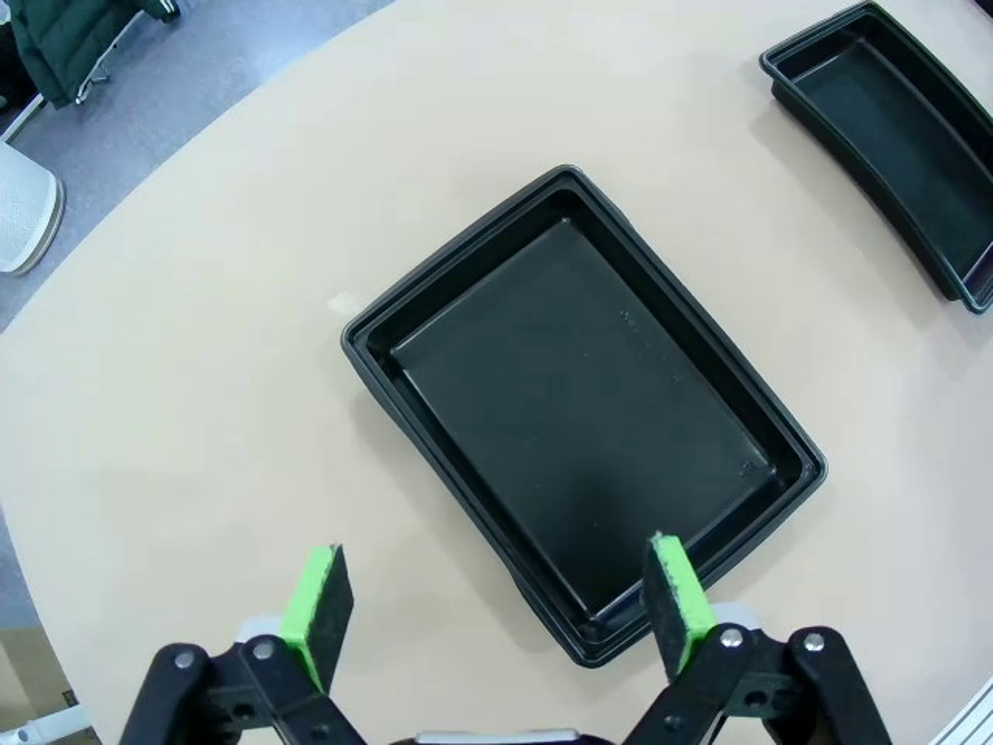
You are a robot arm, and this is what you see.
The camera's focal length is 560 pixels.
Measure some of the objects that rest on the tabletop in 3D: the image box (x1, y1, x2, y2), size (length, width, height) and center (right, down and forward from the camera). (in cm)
black plastic tray: [343, 166, 825, 666]; [19.0, 13.8, 3.0]; [3.8, 1.6, 24.8] cm

